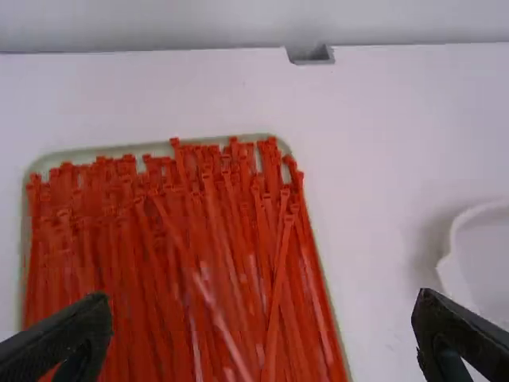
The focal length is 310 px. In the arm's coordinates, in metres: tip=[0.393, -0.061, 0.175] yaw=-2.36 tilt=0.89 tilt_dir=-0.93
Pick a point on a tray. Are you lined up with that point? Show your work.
Tray: at (95, 150)
Where the gripper would land if lowered straight down: (224, 324)
Offset right in the picture ≈ -0.135 m
Offset up in the picture ≈ 0.158 m
Picture right, in the arm's axes = (cos(yaw), sin(yaw)) = (cos(-2.36), sin(-2.36)) = (-0.710, -0.704)
Picture up, in the arm's axes = (-sin(yaw), cos(yaw)) = (0.704, -0.710)
Move = offset right × picture right + offset up × picture up = -0.135 × (-0.710, -0.704) + 0.158 × (0.704, -0.710) = (0.207, -0.017) m
New position = tip + move = (0.393, -0.061) + (0.207, -0.017) = (0.600, -0.078) m
Length of the move = √(0.207² + (-0.017)²) = 0.208 m
Lined up (within 0.02 m)? 0.208 ≥ 0.02, so no
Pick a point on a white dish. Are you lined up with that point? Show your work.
White dish: at (482, 247)
Where the gripper would land if lowered straight down: (224, 324)
Offset right in the picture ≈ 0.297 m
Offset up in the picture ≈ 0.082 m
Picture right, in the arm's axes = (cos(yaw), sin(yaw)) = (cos(-2.36), sin(-2.36)) = (-0.710, -0.704)
Picture up, in the arm's axes = (-sin(yaw), cos(yaw)) = (0.704, -0.710)
Move = offset right × picture right + offset up × picture up = 0.297 × (-0.710, -0.704) + 0.082 × (0.704, -0.710) = (-0.153, -0.267) m
New position = tip + move = (0.393, -0.061) + (-0.153, -0.267) = (0.240, -0.328) m
Length of the move = √((-0.153)² + (-0.267)²) = 0.308 m
Lined up (within 0.02 m)? 0.308 ≥ 0.02, so no
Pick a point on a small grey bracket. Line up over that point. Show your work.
Small grey bracket: at (309, 54)
Where the gripper would land if lowered straight down: (224, 324)
Offset right in the picture ≈ 0.105 m
Offset up in the picture ≈ 0.355 m
Picture right, in the arm's axes = (cos(yaw), sin(yaw)) = (cos(-2.36), sin(-2.36)) = (-0.710, -0.704)
Picture up, in the arm's axes = (-sin(yaw), cos(yaw)) = (0.704, -0.710)
Move = offset right × picture right + offset up × picture up = 0.105 × (-0.710, -0.704) + 0.355 × (0.704, -0.710) = (0.175, -0.326) m
New position = tip + move = (0.393, -0.061) + (0.175, -0.326) = (0.568, -0.387) m
Length of the move = √(0.175² + (-0.326)²) = 0.370 m
Lined up already (within 0.02 m)? 0.370 ≥ 0.02, so no
